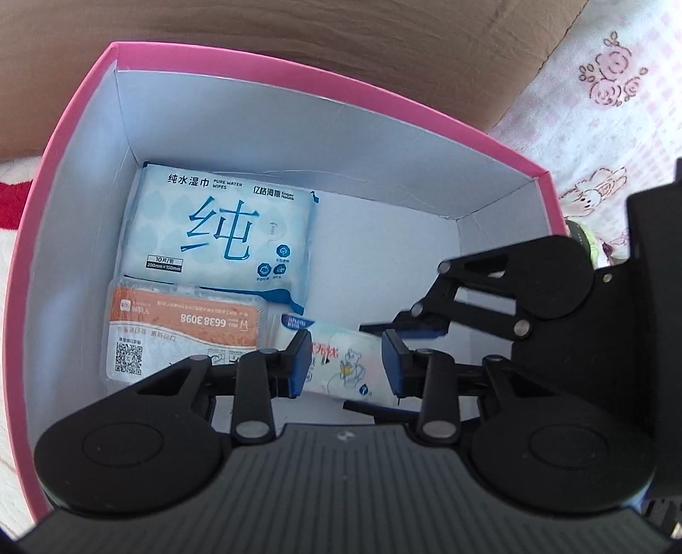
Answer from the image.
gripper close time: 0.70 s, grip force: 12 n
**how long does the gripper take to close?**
0.70 s

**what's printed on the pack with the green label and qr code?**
the label on the pack with the qr code is orange, not green, and it has the number 6638 3098 printed on it.

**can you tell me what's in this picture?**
a black gripper is reaching into a pink-rimmed box with a white inside that holds three small soft packs, with brown cardboard and a floral cloth around it.

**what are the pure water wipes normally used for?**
they're normally used for wiping hands, faces or surfaces clean.

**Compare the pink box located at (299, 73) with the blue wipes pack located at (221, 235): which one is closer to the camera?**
The pink box is in front.

